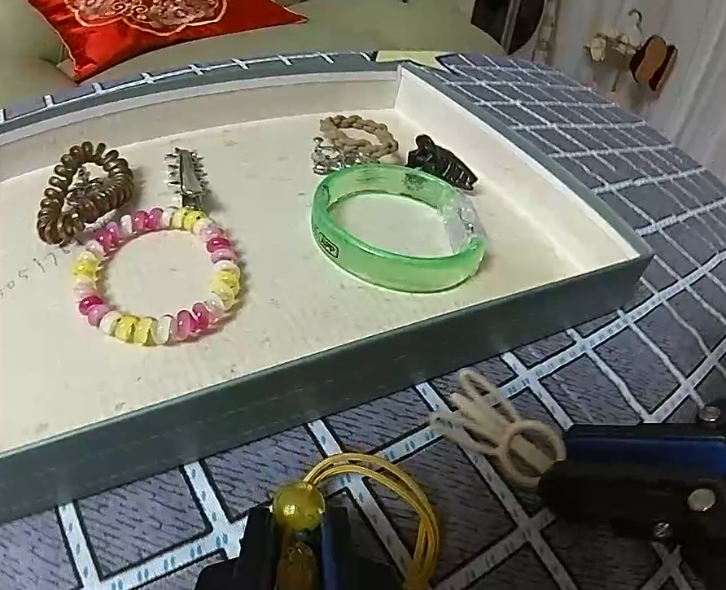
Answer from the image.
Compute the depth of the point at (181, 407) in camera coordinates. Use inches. 4.3
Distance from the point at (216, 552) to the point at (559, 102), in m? 0.489
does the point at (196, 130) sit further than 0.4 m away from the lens no
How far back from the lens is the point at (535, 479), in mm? 141
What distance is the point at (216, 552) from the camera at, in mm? 113
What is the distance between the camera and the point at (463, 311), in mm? 143
